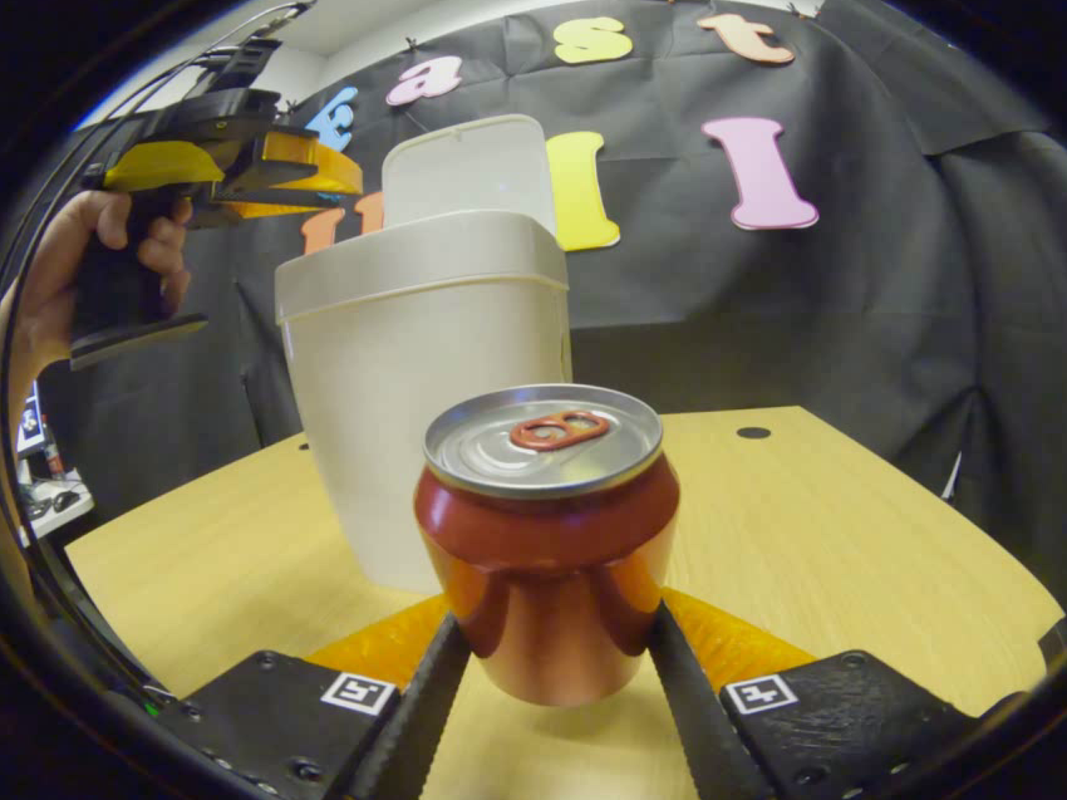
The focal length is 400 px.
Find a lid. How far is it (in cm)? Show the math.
Position in the image: (540, 438)
Opposite edges: (426, 441), (660, 441)
Apparent span = 660 − 426 = 234 px
Real span ≈ 5.3 cm
Distance from the camera = focal length × real span ÷ apparent span = 400 × 5.3 ÷ 234 = 9.1 cm
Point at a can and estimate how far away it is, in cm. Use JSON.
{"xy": [545, 492], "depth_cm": 7.4}
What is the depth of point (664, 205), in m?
0.610
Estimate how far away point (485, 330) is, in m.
0.222
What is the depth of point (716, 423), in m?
0.627
